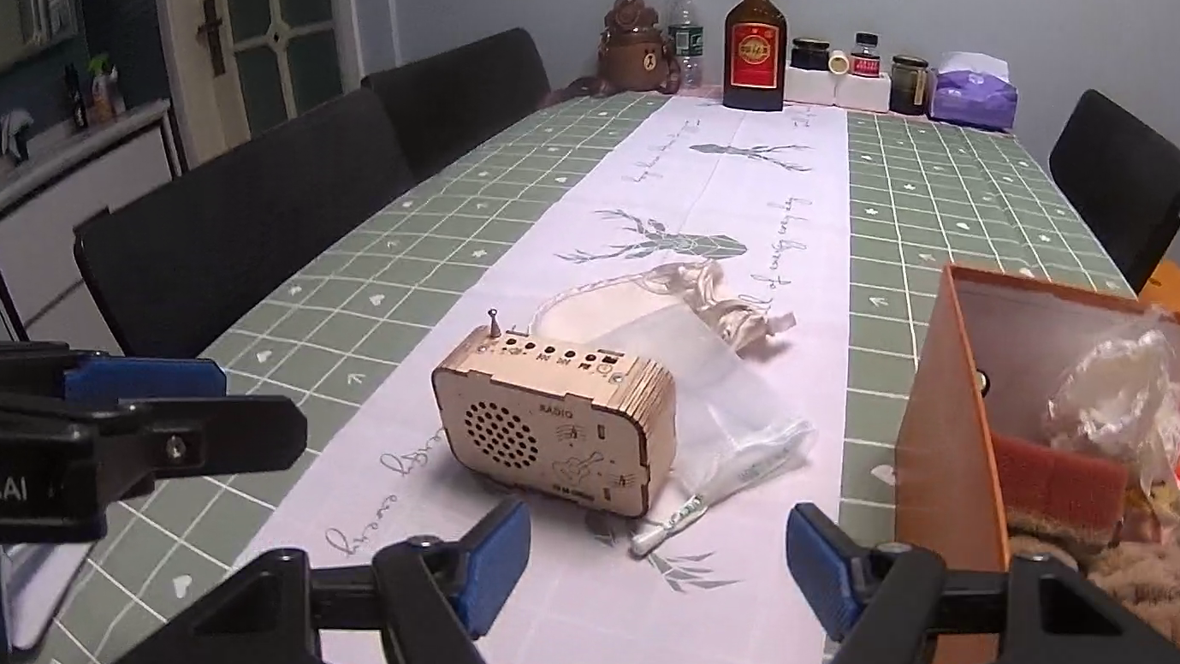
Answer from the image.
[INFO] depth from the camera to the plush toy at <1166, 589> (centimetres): 16
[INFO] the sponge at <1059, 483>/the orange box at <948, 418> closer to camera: sponge
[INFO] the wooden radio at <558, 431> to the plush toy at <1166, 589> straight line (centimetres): 26
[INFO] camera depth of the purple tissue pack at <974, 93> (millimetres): 912
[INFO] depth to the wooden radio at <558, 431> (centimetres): 29
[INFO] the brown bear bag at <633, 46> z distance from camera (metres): 1.01
